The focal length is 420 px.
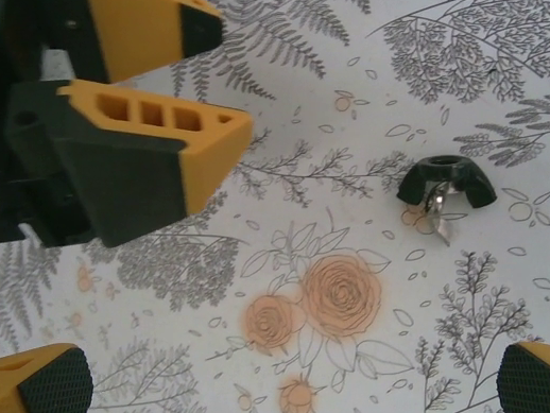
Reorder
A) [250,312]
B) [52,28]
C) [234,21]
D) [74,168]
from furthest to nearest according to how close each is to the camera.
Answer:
1. [234,21]
2. [250,312]
3. [52,28]
4. [74,168]

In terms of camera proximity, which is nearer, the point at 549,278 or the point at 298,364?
the point at 549,278

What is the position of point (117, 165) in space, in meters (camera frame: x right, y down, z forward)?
(-0.047, -0.012, 0.127)

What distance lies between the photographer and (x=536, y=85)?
0.17m

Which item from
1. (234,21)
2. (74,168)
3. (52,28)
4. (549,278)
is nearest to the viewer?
(74,168)

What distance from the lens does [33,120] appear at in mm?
121

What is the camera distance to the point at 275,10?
0.761 feet

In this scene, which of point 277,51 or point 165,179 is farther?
point 277,51

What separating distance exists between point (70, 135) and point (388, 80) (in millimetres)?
141

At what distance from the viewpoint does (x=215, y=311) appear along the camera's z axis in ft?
0.75

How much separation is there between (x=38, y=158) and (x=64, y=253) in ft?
0.63

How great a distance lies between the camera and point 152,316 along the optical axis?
0.25 metres

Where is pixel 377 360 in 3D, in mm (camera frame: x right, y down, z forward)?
(46, 69, 185)

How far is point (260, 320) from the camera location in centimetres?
21.5

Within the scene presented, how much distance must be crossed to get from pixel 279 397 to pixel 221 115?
0.14 metres

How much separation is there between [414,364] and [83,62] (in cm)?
20.3

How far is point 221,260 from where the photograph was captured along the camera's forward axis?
0.757 feet

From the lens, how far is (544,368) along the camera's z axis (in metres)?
0.08

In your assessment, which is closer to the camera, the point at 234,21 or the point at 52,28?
the point at 52,28

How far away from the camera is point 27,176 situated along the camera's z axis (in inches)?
5.27

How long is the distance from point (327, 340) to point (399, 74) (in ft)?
0.42

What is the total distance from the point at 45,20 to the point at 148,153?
0.332 feet

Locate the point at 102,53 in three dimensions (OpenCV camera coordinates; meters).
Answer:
(-0.080, -0.071, 0.197)
